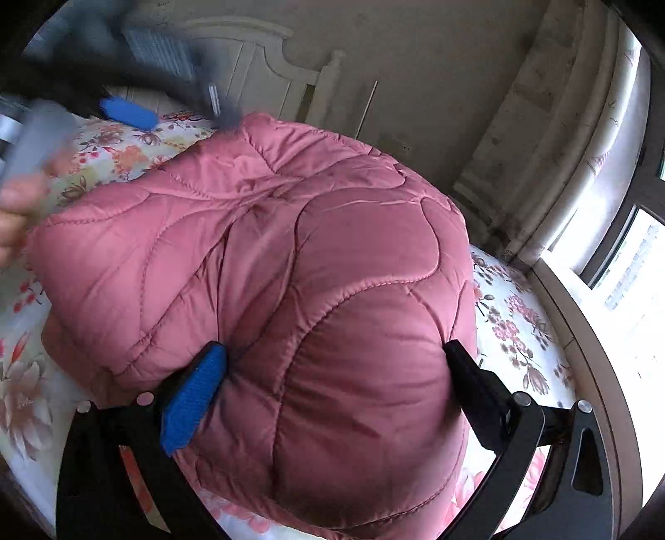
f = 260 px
Is the spot at pixel (275, 393) less than 4.7 centimetres out from the lens? Answer yes or no.
No
At what distance from the camera does the spot at pixel (512, 134) appear? Round it. Spell it out.
Sixty-two centimetres
What depth does the camera see the spot at pixel (386, 79) at? Round it. Spell it out.
Eighty-six centimetres
